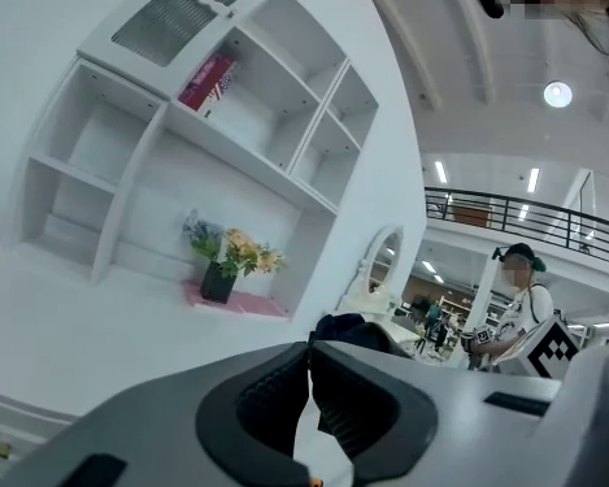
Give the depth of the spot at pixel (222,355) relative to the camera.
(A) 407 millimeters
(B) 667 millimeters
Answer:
A
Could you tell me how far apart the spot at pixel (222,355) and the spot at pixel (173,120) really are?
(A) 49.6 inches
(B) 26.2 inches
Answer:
B
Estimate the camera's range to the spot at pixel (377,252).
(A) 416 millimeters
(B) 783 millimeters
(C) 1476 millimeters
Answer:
C
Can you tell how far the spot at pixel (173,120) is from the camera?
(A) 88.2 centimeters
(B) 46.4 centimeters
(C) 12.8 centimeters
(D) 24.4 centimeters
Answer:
B
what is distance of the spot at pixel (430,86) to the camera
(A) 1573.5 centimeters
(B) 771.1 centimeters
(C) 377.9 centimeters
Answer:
C
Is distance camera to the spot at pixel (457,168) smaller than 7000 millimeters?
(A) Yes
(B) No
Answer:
A
